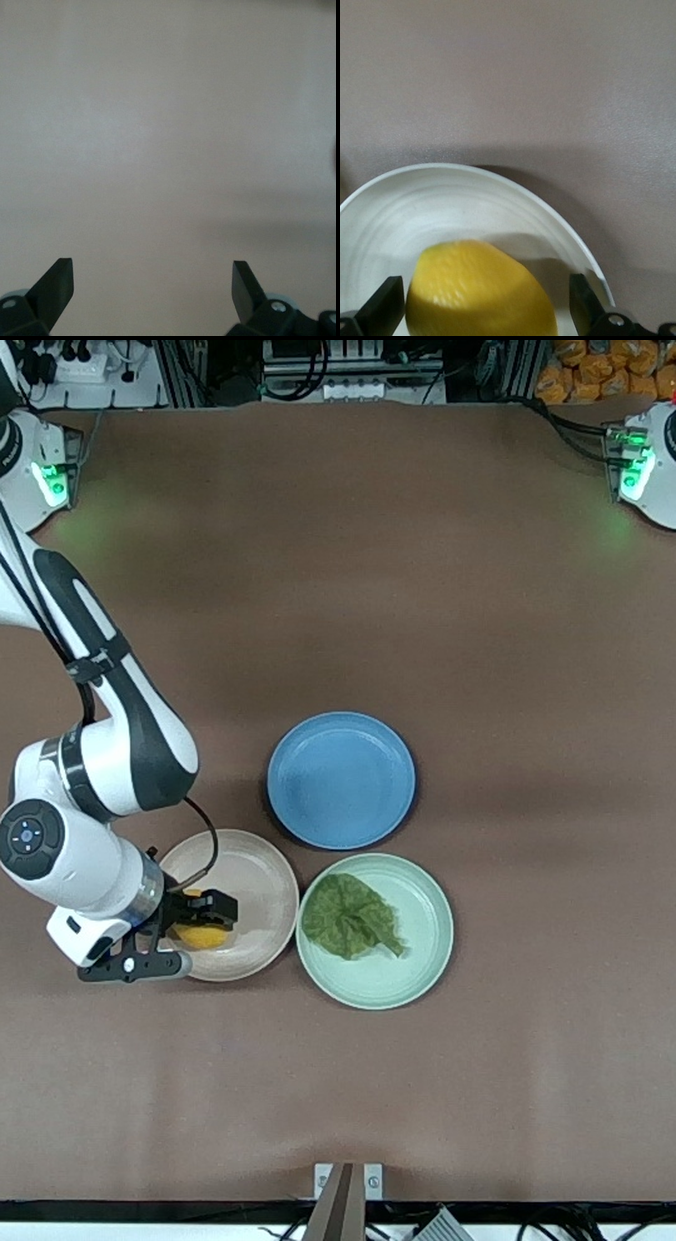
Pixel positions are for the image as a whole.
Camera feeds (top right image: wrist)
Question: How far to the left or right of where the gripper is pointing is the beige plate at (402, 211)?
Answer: 56 millimetres left

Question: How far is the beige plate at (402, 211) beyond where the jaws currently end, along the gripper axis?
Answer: approx. 24 millimetres

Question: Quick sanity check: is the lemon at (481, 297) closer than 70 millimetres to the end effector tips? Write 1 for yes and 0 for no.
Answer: 1

